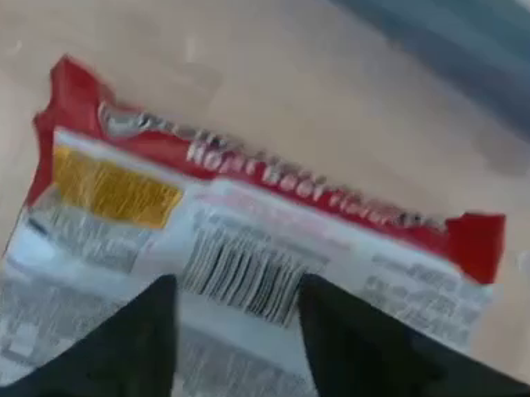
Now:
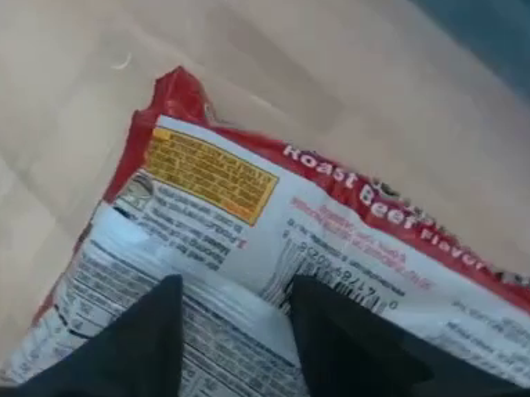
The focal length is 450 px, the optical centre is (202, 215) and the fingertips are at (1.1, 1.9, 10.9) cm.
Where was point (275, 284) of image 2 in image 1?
[191, 273]
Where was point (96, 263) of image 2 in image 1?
[16, 283]
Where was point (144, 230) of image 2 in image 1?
[59, 246]
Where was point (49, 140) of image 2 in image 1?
out of view
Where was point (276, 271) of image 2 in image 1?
[190, 262]
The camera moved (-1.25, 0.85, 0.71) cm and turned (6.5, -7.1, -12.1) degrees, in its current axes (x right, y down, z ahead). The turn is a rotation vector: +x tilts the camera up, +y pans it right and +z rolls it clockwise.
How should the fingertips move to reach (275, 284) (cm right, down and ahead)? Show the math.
Match in image 1: (191, 273)
Lens distortion: small
Corrected for the turn = (191, 273) rotated by (-6.5, 7.1, 12.1) degrees = (229, 328)
Shift in x = 229 - 275 = -46 px
Pixels from centre = 229 - 202 = 27 px
Depth = (focal length * move right - pixels from centre * move ahead) / shift = (450 * (-1.25) - 27 * 0.71) / (-46) = (-562.5 - 19.17) / (-46) = -581.67 / (-46) = 12.6 cm
Right of the camera = (x - centre x) * depth / focal length = (275 - 202) * 12.6 / 450 = 2.0 cm
Down from the camera = (y - centre y) * depth / focal length = (284 - 215) * 12.6 / 450 = 1.9 cm
Offset = (right, down, depth) - fingertips = (2.0, 1.9, 12.6) - (1.1, 1.9, 10.9) = (0.9, 0.0, 1.7) cm
Would the fingertips close on that exact spot? no
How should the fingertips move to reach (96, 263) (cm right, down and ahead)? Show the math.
Match in image 1: (16, 283)
Lens distortion: small
Corrected for the turn = (16, 283) rotated by (-6.5, 7.1, 12.1) degrees = (60, 298)
Shift in x = 60 - 96 = -36 px
Pixels from centre = 60 - 202 = -142 px
Depth = (focal length * move right - pixels from centre * move ahead) / shift = (450 * (-1.25) - (-142) * 0.71) / (-36) = (-562.5 - (-100.82)) / (-36) = -461.68 / (-36) = 12.8 cm
Right of the camera = (x - centre x) * depth / focal length = (96 - 202) * 12.8 / 450 = -3.0 cm
Down from the camera = (y - centre y) * depth / focal length = (263 - 215) * 12.8 / 450 = 1.4 cm
Offset = (right, down, depth) - fingertips = (-3.0, 1.4, 12.8) - (1.1, 1.9, 10.9) = (-4.1, -0.5, 1.9) cm
Would the fingertips close on that exact spot? no
